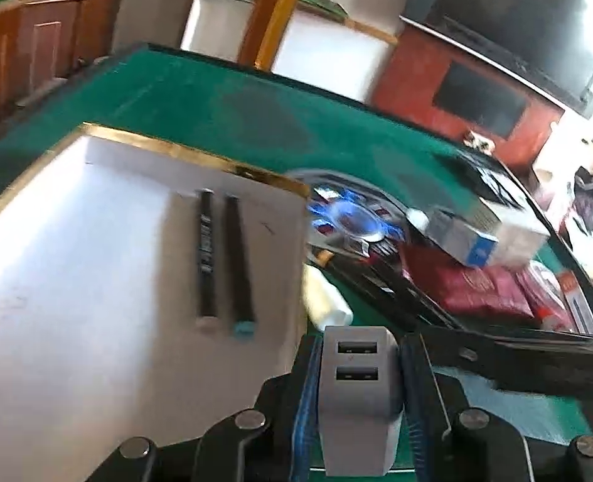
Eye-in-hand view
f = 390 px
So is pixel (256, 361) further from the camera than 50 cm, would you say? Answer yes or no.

no

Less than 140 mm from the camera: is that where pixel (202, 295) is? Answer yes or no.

no

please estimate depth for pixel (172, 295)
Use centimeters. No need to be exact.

26 cm

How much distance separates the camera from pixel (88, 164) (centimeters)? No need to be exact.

33 cm

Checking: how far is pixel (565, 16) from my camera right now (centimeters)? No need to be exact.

123 cm

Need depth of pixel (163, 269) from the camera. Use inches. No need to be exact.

11 in

